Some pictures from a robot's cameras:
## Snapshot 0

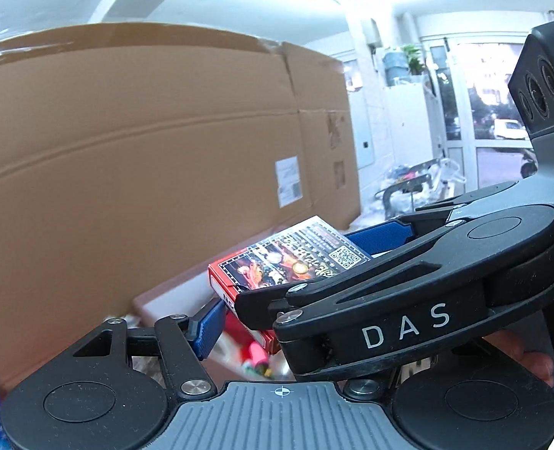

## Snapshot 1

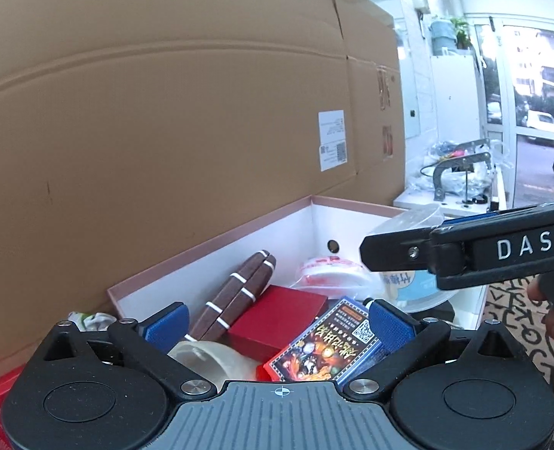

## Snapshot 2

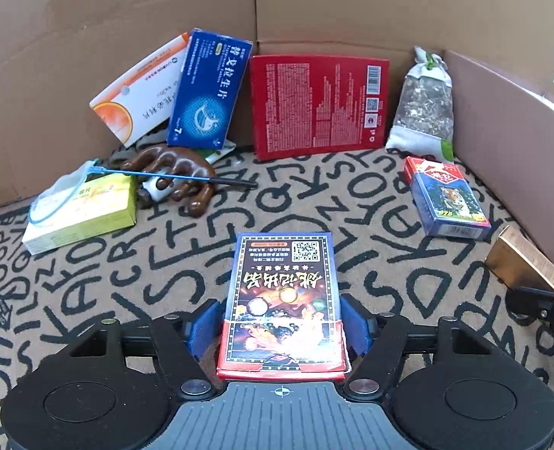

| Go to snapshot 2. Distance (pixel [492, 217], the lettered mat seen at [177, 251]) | 27.8 cm |
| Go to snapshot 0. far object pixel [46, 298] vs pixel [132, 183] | pixel [132, 183] |
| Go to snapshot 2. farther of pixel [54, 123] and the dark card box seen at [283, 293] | pixel [54, 123] |
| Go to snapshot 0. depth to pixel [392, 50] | 120.2 cm |
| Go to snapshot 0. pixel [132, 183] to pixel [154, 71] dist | 16.1 cm |
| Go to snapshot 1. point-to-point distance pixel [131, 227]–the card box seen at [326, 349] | 19.4 cm |
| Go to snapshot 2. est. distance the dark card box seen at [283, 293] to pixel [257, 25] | 24.4 cm |
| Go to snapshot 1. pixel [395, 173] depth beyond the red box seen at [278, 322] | 42.1 cm |
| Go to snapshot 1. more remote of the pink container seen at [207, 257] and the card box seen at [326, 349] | the pink container |
